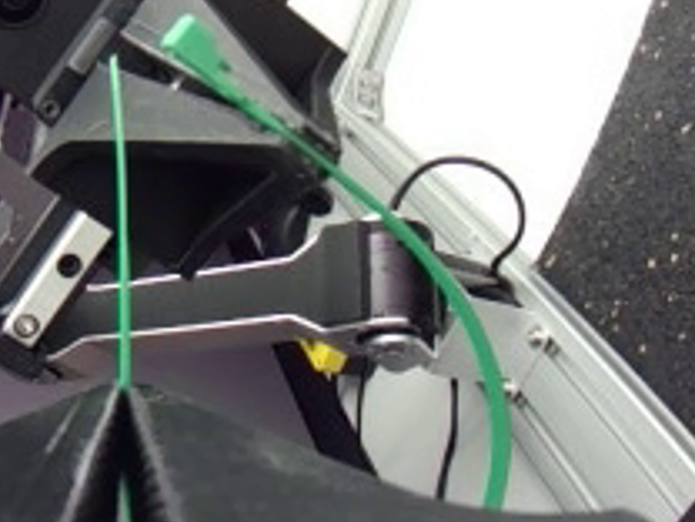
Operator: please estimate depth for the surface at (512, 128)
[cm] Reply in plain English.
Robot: From the viewpoint of this photo, the surface at (512, 128) is 59.4 cm away.
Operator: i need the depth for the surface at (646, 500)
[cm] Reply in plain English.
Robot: The estimated depth of the surface at (646, 500) from the camera is 37.5 cm.
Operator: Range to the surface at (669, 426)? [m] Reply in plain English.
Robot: Relative to the camera, the surface at (669, 426) sits at a depth of 0.391 m.
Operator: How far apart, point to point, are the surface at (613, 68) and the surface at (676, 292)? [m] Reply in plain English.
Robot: The distance separating the surface at (613, 68) and the surface at (676, 292) is roughly 0.171 m.
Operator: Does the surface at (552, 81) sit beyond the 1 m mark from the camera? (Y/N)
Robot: N.
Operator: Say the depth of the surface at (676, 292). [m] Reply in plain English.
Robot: In camera coordinates, the surface at (676, 292) has a depth of 0.415 m.
